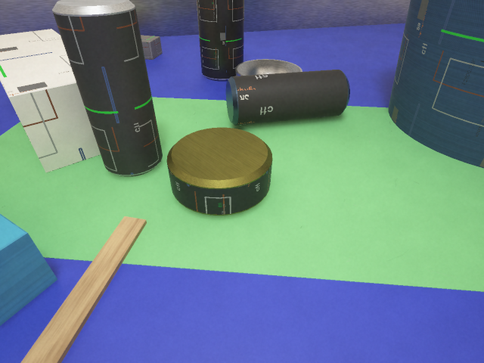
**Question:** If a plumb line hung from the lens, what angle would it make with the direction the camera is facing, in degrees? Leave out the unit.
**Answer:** 51

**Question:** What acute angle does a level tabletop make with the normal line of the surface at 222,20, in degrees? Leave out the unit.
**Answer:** 0

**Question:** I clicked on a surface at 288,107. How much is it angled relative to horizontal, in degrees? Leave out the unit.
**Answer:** 90

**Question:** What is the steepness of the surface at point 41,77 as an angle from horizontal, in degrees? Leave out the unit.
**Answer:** 0

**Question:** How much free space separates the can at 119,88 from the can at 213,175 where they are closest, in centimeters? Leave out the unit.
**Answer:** 2.1

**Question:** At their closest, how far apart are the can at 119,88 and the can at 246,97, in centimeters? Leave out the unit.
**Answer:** 8.4

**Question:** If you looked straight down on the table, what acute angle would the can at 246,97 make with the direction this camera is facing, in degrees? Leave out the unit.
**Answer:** 77

